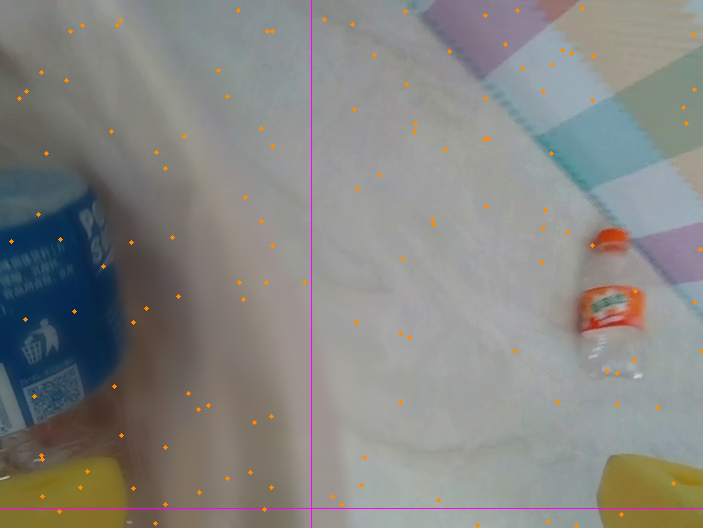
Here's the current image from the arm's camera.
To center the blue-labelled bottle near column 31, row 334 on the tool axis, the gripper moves 6.7 cm to the left and 2.3 cm up.
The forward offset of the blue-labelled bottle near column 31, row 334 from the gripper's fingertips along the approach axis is 1.7 cm.
